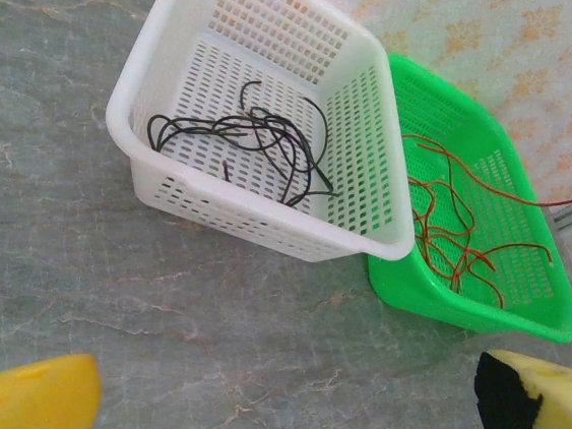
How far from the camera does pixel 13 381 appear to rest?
0.07 metres

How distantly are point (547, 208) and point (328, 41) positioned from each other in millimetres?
609

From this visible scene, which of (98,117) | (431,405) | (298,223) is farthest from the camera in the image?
(431,405)

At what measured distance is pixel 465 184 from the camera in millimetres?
634

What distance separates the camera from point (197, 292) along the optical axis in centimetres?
33.7

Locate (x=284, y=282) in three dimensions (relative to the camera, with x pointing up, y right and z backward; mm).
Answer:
(-66, -1, -389)

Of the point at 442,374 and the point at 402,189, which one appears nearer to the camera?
the point at 402,189

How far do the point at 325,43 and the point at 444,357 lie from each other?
414 millimetres

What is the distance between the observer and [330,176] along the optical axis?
0.47m

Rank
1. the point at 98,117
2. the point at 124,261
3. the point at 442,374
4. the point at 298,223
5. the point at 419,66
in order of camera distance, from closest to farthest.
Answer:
the point at 298,223 < the point at 124,261 < the point at 98,117 < the point at 442,374 < the point at 419,66

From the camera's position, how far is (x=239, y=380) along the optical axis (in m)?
0.32

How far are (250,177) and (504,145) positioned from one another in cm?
41.9

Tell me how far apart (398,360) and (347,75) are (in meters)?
0.36

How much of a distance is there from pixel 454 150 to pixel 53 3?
58.3 cm

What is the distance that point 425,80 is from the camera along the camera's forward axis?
583 mm

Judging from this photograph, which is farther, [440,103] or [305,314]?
[440,103]

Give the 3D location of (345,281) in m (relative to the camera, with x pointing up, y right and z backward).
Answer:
(-0.072, 0.064, -0.431)

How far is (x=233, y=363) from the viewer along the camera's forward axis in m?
0.32

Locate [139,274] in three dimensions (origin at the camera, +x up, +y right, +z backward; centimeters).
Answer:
(-4.9, -11.8, -31.9)

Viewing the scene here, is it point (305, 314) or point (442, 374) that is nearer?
point (305, 314)

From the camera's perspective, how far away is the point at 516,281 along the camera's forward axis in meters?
0.51

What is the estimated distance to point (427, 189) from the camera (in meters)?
0.57

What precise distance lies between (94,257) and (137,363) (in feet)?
0.29
